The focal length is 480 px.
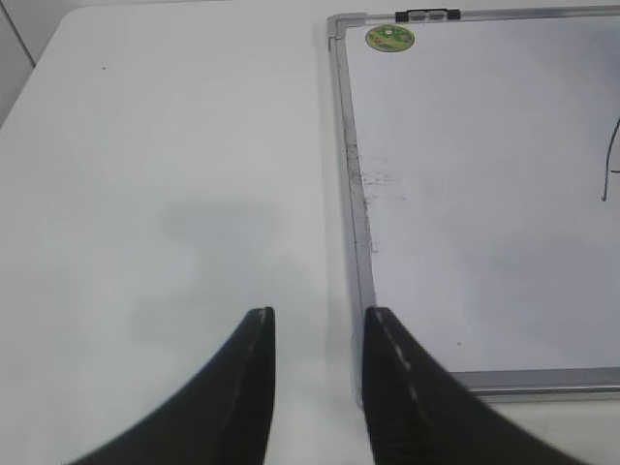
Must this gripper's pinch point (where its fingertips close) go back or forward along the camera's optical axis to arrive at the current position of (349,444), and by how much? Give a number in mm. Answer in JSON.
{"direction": "forward", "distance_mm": 170}

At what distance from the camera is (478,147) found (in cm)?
43.4

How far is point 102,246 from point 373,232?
21.9cm

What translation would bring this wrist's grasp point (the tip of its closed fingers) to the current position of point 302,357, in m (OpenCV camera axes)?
(-0.008, 0.061, 0.204)

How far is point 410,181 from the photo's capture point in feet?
1.350

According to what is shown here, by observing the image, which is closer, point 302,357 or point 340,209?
point 302,357

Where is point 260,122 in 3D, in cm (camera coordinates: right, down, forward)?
(-5.0, -9.3, 47.5)

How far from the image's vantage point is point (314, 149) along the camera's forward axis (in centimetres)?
44.9

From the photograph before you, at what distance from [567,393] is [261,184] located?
27.6cm

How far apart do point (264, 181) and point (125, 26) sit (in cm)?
32.1

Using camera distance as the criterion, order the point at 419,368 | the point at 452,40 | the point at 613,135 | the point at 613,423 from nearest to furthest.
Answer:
the point at 419,368, the point at 613,423, the point at 613,135, the point at 452,40

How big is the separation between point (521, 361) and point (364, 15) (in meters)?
0.425

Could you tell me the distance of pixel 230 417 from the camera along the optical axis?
72 millimetres

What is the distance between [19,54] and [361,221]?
0.513m

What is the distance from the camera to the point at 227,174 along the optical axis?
432 mm

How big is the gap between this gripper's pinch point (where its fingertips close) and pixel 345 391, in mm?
206

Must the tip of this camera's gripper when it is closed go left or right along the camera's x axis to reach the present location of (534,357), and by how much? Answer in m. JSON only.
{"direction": "right", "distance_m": 0.144}

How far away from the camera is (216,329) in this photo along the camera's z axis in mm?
339

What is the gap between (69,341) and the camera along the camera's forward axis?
1.106 ft

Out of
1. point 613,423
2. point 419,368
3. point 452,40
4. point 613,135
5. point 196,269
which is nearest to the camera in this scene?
point 419,368

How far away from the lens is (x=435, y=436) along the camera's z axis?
6.7 centimetres

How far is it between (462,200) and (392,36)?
24.5 centimetres

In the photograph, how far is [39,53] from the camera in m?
0.630

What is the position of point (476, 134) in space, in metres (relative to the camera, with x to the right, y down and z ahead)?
(0.154, -0.076, 0.444)

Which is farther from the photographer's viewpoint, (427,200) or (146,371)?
(427,200)

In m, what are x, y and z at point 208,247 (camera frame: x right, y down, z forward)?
(-0.081, 0.025, 0.383)
